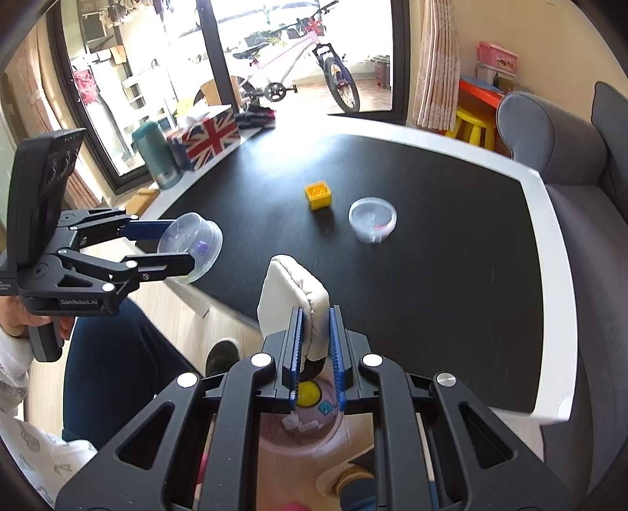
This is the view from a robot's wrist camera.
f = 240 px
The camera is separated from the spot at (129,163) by 178.7 cm.
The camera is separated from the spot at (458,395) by 5.5 cm.
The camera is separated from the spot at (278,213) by 35.0 cm.
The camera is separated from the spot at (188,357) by 66.9 cm.
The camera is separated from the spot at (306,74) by 138.2 cm.
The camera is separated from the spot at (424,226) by 30.4 cm.
